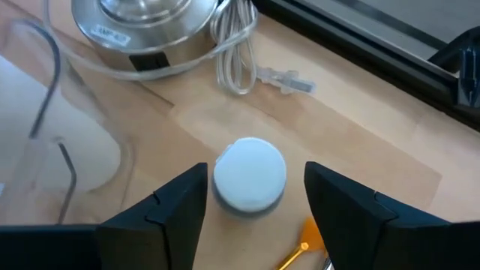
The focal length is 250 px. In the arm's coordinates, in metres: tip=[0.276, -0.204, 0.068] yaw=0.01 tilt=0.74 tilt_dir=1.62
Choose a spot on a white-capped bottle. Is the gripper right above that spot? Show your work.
White-capped bottle: pixel (249, 174)
Where the gripper would land: (262, 174)
Gap right in the image ≈ -0.006 m
Gap up in the image ≈ -0.005 m
Image right, in the arm's axes = (cos(yaw), sin(yaw)) = (cos(0.01), sin(0.01)) = (1.000, 0.010)
Image up, in the arm's axes = (-sin(yaw), cos(yaw)) = (-0.010, 1.000)
Move = gap right × image right + gap up × image up = -0.006 × (1.000, 0.010) + (-0.005) × (-0.010, 1.000) = (-0.006, -0.005) m
Goal = tip + move = (0.276, -0.204) + (-0.006, -0.005) = (0.270, -0.209) m
Distance to move = √((-0.006)² + (-0.005)²) = 0.008 m
Lined up (within 0.02 m)? 0.008 < 0.02, so yes
